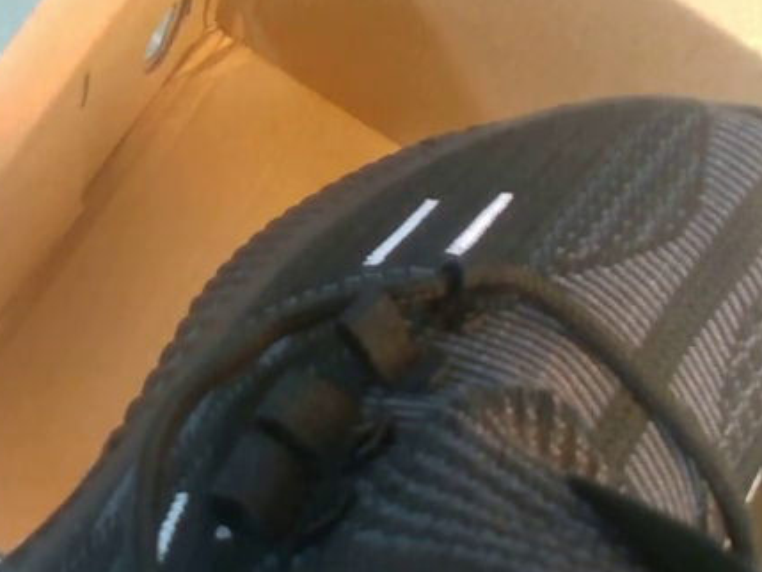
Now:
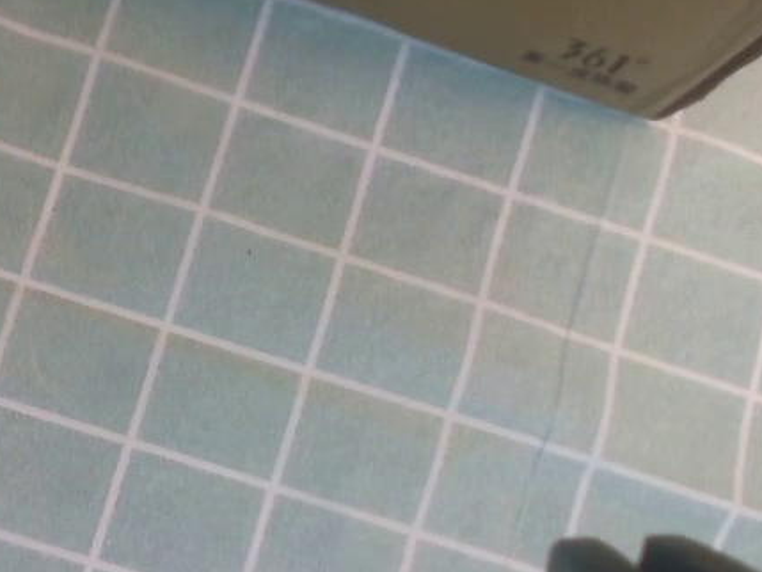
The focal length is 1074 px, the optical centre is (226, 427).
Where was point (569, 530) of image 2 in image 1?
out of view
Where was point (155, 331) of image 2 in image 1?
out of view
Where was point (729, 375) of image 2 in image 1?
out of view
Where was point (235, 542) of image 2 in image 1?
out of view
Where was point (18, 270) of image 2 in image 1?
out of view
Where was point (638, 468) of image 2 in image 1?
out of view
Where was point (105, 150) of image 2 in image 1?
out of view
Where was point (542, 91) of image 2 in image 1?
out of view
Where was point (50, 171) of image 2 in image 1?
out of view
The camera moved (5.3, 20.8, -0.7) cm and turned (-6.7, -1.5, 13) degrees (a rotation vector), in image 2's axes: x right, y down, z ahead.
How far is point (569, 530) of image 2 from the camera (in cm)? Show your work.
Match in image 1: out of view, so can't triangulate
Depth ≈ 35.4 cm
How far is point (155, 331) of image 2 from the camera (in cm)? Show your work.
Match in image 1: out of view, so can't triangulate
Depth ≈ 35.1 cm
